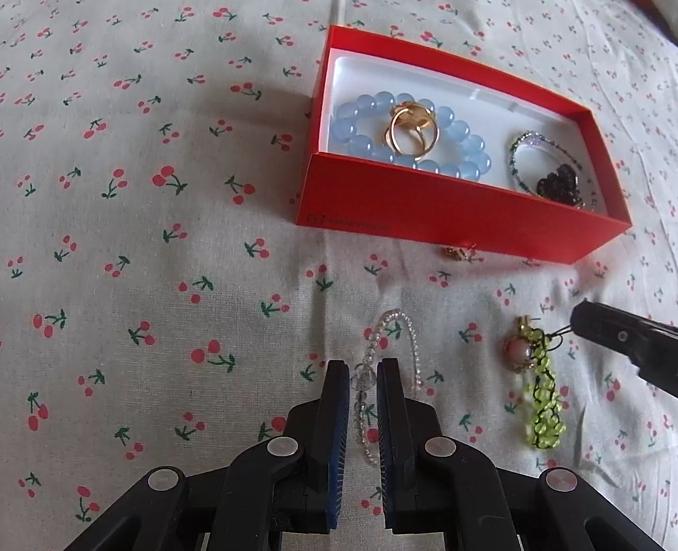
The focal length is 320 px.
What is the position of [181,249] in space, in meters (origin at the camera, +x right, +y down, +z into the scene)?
(-0.072, -0.011, 0.166)

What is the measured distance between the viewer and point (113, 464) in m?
0.130

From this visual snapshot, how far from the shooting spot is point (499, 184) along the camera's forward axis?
0.184 meters

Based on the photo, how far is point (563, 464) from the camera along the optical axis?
164 millimetres

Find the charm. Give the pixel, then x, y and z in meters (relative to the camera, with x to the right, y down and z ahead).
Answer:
[543,405], at (0.108, 0.071, 0.178)

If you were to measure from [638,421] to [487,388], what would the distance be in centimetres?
12.3

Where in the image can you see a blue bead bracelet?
(357, 143)

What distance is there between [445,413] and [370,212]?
10.2 cm

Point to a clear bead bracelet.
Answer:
[394, 318]

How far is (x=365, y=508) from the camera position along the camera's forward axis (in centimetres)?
14.4

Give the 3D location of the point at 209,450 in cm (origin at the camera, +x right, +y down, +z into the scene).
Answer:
(-5.5, 7.3, 14.3)

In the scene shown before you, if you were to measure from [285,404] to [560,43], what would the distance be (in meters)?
0.447

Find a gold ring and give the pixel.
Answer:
(412, 133)

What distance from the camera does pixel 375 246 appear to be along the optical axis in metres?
0.197

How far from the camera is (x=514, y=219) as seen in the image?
0.174 metres

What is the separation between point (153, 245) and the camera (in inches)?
6.46

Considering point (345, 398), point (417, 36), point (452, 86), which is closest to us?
point (345, 398)

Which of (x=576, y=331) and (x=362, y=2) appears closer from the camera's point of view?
(x=576, y=331)

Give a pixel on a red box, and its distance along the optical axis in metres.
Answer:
(446, 219), 0.181 metres

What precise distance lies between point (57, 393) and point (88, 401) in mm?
17

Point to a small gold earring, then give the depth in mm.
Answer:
(456, 252), 201 mm

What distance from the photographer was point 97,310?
149 mm

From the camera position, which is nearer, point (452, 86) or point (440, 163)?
point (440, 163)
